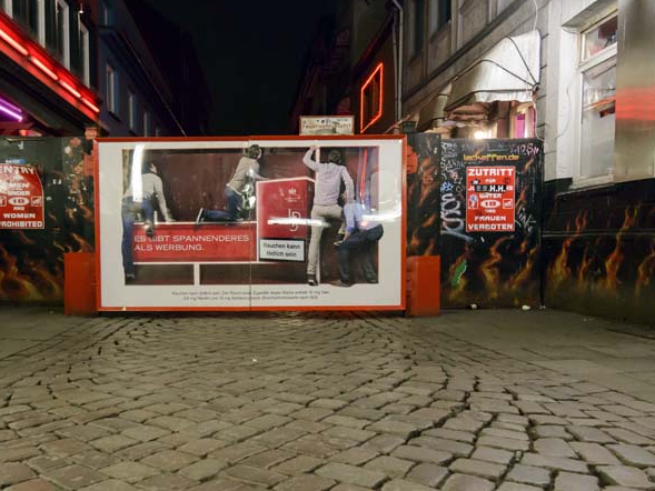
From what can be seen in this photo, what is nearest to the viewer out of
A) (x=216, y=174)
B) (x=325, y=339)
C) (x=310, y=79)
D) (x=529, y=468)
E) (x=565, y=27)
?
(x=529, y=468)

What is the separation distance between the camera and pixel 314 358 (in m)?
4.54

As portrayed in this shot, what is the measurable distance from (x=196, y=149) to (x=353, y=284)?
8.47 ft

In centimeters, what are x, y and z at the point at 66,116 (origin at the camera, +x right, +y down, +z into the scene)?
(-604, -299, 1141)

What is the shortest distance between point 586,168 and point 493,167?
53.4 inches

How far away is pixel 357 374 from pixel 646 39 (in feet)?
17.3

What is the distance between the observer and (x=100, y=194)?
6271mm

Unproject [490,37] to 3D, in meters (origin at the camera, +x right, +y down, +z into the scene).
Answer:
(3.05, -3.94, 9.93)

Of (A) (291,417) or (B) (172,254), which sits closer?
(A) (291,417)

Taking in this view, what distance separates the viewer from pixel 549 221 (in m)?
7.74

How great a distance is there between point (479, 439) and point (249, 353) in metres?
2.34

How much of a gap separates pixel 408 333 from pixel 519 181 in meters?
3.12

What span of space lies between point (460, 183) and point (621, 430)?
15.5 feet

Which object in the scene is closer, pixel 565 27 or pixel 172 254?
pixel 172 254

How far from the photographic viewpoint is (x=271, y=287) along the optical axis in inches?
257

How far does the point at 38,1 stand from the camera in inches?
417

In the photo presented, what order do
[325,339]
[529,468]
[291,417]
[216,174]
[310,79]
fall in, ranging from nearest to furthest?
[529,468]
[291,417]
[325,339]
[216,174]
[310,79]

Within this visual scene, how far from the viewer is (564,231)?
7.52m

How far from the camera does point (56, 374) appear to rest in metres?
3.87

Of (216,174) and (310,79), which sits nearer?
(216,174)

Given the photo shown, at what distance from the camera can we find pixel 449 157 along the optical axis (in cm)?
735

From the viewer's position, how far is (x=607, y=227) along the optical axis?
268 inches

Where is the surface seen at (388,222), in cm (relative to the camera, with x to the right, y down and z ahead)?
(74, -29, 654)
